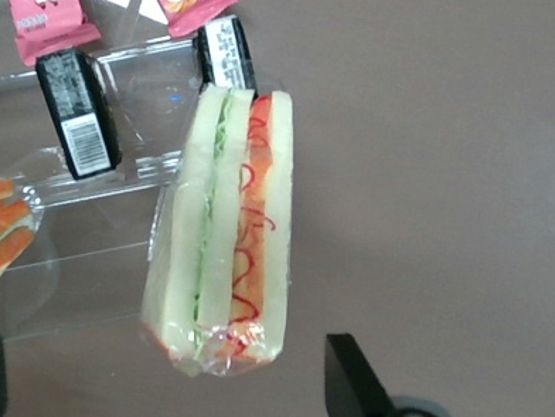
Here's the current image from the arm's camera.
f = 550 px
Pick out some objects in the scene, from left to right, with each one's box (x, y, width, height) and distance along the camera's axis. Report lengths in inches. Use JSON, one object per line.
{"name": "black box", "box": [35, 48, 87, 132], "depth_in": 12.2}
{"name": "white bread sandwich", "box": [142, 85, 151, 289], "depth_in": 8.5}
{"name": "black box", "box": [194, 16, 62, 73], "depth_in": 12.1}

